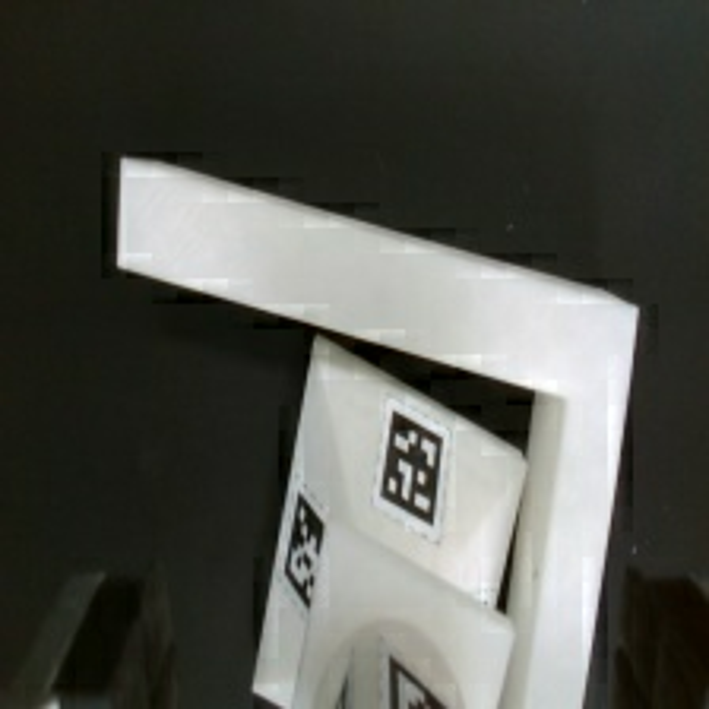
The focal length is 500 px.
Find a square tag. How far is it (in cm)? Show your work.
Pixel: (416, 454)
Endpoints: (377, 466), (443, 473)
Apparent span = √((443 − 377)² + (473 − 466)²) = 66 px
Physical span ≈ 2.3 cm
Depth = focal length × physical span ÷ apparent span = 500 × 2.3 ÷ 66 = 17.4 cm
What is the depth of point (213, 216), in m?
0.160
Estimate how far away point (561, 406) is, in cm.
17.0
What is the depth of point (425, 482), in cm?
17.3
